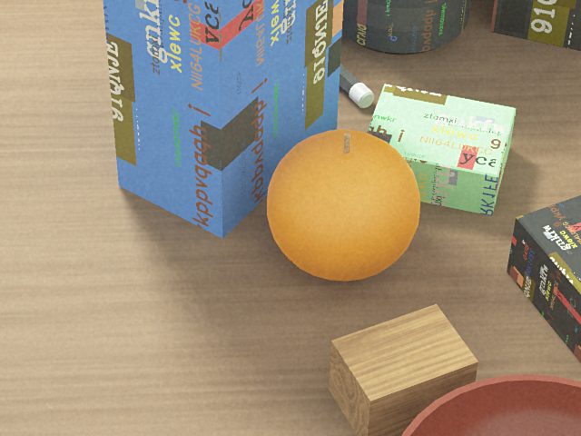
Operator: Is it the case that the block at <398, 371> is closer to the camera than the box at <448, 144>?
Robot: Yes.
Operator: distance from the block at <398, 371> to the box at <448, 144>? No need to be exact.
Robot: I get 6 in.
Operator: camera to the surface at <178, 46> distance pls
No need to be exact.
Robot: 25 in or so.
